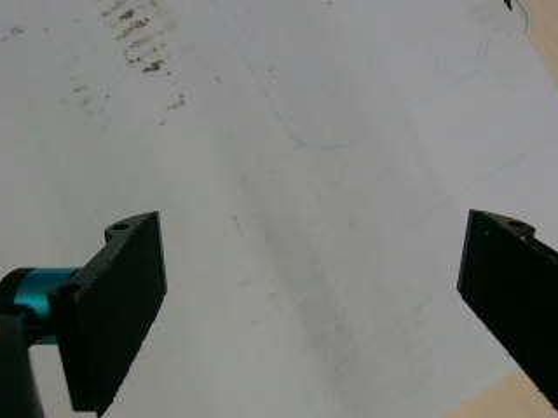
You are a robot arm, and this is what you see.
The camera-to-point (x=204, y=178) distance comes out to 26.5 cm.
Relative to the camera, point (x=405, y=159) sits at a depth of 27.7 cm.
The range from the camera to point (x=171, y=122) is 26.8 cm.
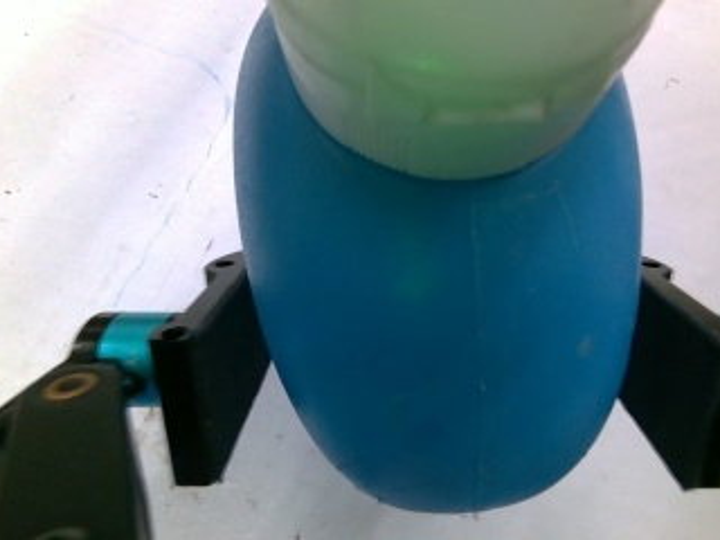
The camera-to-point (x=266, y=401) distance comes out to 21.0 cm.
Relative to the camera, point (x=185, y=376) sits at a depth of 7.2 cm.
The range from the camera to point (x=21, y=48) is 27.1 cm.
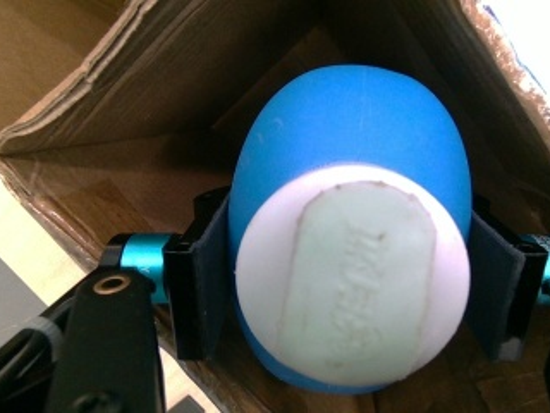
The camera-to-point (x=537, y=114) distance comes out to 7.6 cm.
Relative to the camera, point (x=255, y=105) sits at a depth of 22.8 cm.
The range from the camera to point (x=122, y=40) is 7.8 cm.
